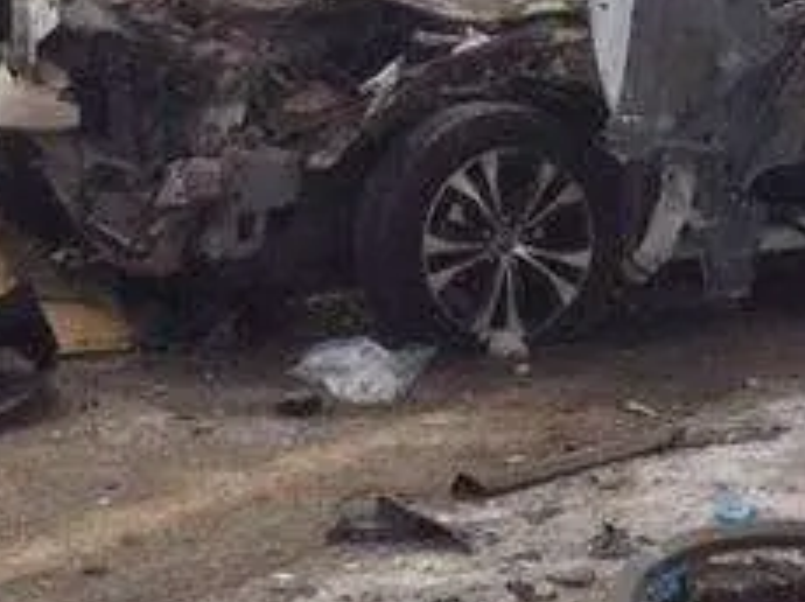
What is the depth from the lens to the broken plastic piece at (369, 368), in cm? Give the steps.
Edges: (295, 363), (417, 383)
True size parallel to the image plane: about 33.5 cm
Size in the image = sqrt((417 - 295)^2 + (383 - 363)^2) = 124 px
Focal length: about 2490 px
Distance = focal length * true size / size in the image = 2490 * 33.5 / 124 = 672.7 cm
